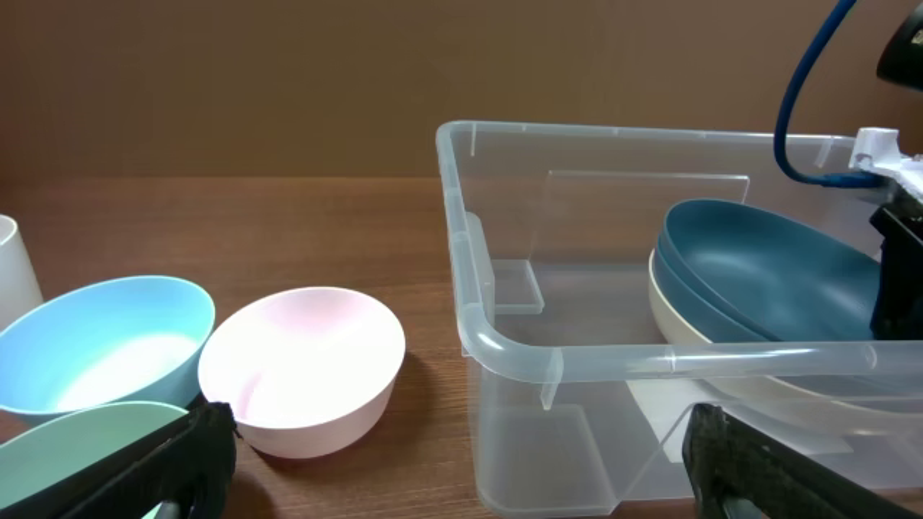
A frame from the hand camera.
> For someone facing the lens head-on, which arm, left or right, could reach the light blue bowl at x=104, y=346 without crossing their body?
Right
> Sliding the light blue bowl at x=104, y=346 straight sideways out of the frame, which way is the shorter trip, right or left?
Left
